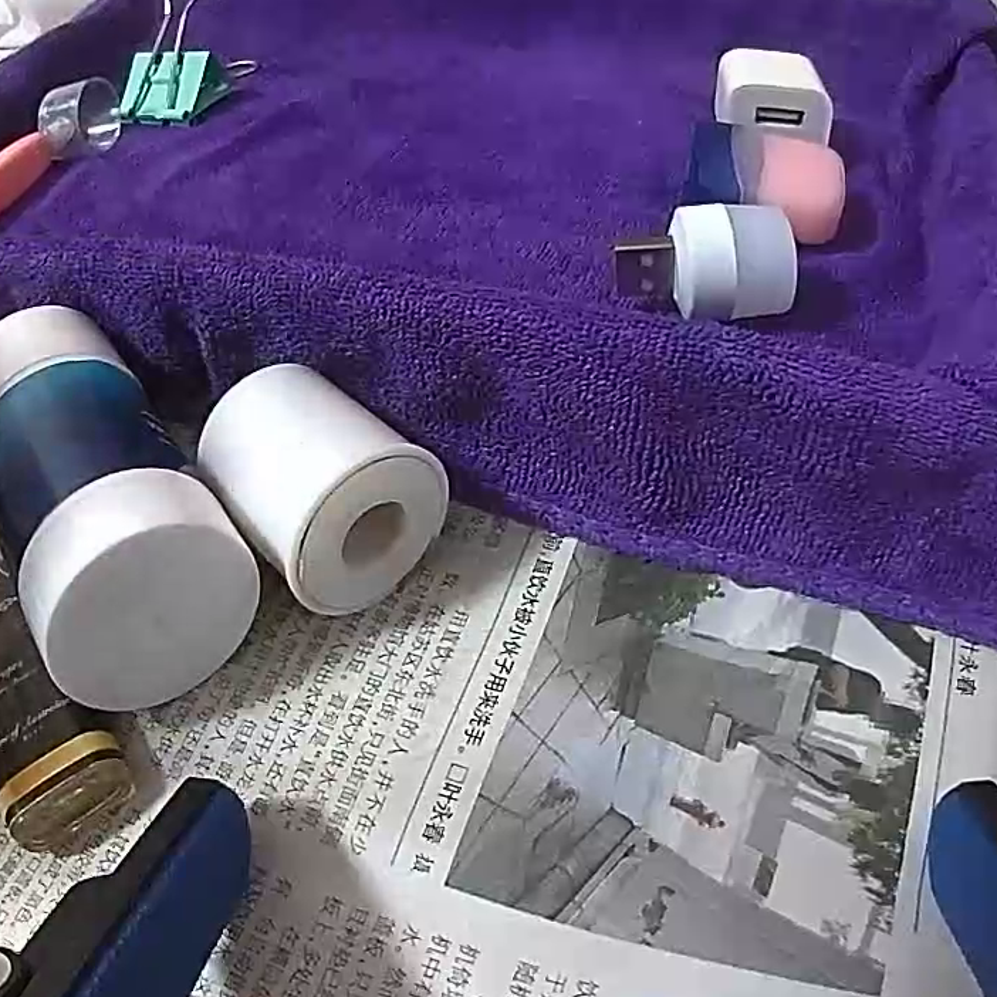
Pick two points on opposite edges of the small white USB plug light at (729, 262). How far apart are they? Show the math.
True span ≈ 3.5 cm
Edges: (615, 262), (797, 262)
Span in the image = 797 - 615 = 182 px
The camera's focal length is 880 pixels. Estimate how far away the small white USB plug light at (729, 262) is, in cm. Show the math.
Depth = focal length × true span / span in the image = 880 × 3.5 / 182 = 16.9 cm
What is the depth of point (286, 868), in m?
0.111
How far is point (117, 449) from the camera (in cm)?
11.6
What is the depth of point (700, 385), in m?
0.118
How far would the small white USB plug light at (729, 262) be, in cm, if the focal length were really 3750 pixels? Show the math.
Depth = focal length × true span / span in the image = 3750 × 3.5 / 182 = 72.1 cm
